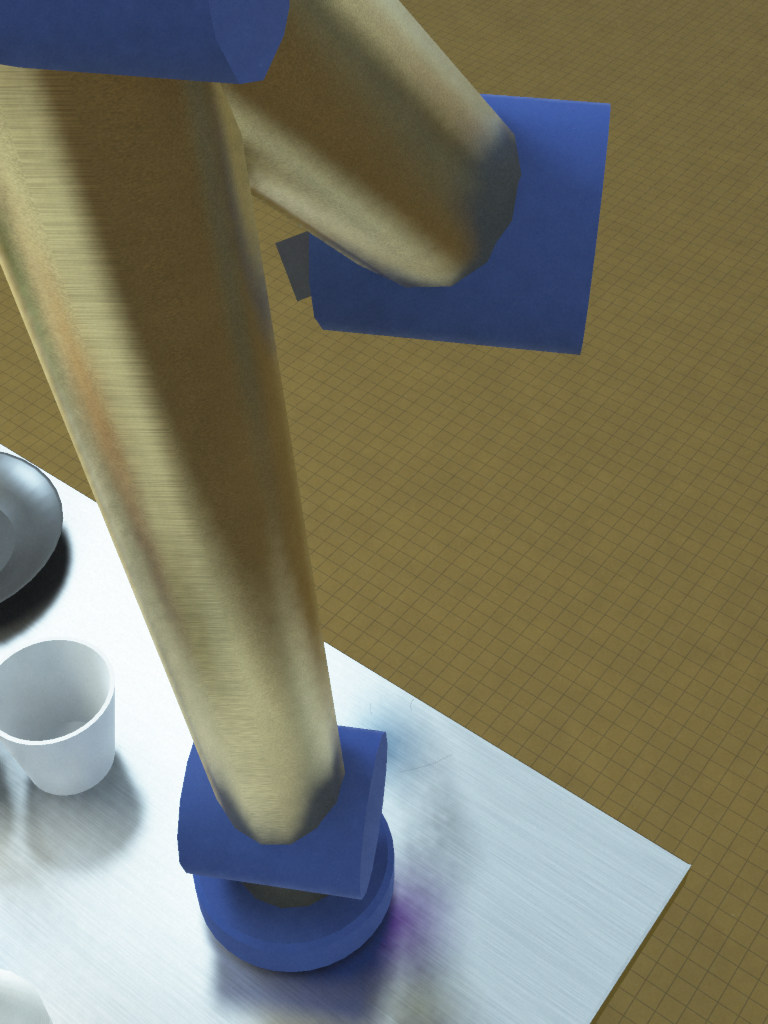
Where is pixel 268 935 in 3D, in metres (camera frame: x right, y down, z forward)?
(-0.070, 0.257, 0.772)

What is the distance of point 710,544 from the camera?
2155mm

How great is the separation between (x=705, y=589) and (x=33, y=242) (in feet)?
6.14

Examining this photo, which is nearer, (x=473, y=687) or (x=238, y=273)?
(x=238, y=273)

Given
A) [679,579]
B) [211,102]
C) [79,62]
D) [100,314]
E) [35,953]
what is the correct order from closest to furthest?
[79,62] < [211,102] < [100,314] < [35,953] < [679,579]

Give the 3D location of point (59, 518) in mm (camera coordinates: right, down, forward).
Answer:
(-263, 5, 1030)

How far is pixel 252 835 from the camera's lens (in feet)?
2.34

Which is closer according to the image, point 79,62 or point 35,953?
point 79,62

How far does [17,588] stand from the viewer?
978 mm

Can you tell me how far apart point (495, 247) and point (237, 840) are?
400mm

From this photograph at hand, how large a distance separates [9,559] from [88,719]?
18.1 centimetres

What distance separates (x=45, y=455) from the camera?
7.597 ft

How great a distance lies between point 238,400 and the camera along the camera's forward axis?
40.1 centimetres

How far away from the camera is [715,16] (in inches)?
138.10

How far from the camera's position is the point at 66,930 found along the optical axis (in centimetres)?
81.2

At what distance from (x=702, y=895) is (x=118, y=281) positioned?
1.57 m

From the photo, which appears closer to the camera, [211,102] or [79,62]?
[79,62]

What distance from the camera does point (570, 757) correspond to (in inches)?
73.47

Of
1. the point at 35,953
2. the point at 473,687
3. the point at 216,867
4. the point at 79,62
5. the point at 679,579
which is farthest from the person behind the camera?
the point at 679,579

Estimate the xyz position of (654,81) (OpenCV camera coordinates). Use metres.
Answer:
(0.693, -1.103, 3.258)

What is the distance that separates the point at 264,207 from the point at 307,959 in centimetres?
231.3

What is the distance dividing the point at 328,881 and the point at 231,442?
39.2cm

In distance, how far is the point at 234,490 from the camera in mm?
432
